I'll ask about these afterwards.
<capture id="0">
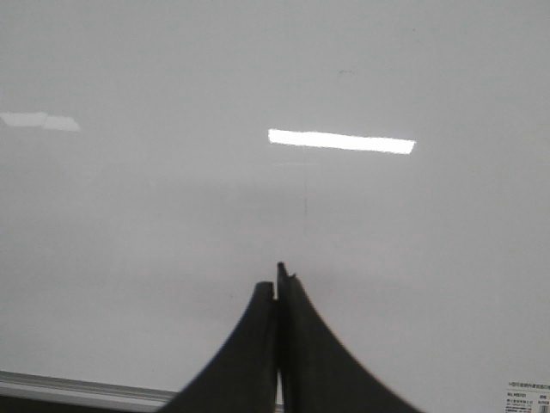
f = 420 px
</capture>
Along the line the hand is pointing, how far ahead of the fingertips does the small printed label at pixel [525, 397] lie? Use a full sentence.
The fingertips would come level with the small printed label at pixel [525, 397] after a forward move of 12.7 centimetres.

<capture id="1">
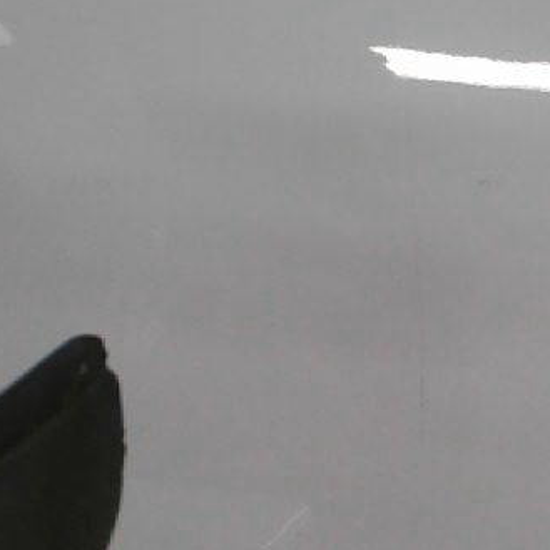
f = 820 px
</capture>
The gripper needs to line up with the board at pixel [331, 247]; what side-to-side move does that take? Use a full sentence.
To be in line with the board at pixel [331, 247], the fingertips should slide 1.6 centimetres left.

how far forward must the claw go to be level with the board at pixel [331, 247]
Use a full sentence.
For the fingertips to be even with the board at pixel [331, 247], the arm must advance 22.3 centimetres.

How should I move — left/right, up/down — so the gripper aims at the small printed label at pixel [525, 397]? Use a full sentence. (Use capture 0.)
For the TCP to aim directly at the small printed label at pixel [525, 397], the required in-plane correction is 16.9 centimetres right and 15.9 centimetres down.

